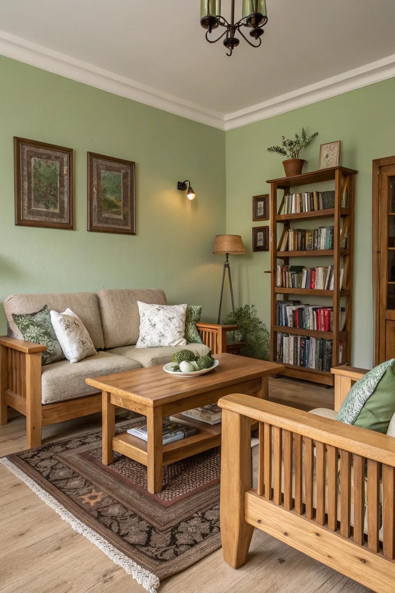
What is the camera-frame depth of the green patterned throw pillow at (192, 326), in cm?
379.3
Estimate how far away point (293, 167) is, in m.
4.109
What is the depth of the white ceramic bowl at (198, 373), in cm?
245.3
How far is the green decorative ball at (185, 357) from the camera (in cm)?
253.9
